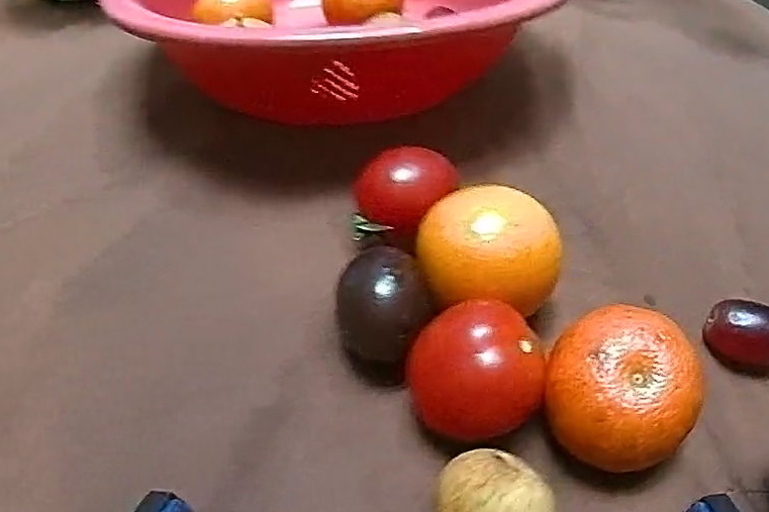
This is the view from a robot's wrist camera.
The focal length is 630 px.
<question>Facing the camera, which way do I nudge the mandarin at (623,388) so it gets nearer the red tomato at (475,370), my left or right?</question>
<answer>Right.</answer>
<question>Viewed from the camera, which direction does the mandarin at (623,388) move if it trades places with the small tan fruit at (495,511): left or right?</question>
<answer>Left.</answer>
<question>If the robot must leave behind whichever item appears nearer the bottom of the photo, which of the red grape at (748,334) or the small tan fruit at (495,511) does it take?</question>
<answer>The red grape.</answer>
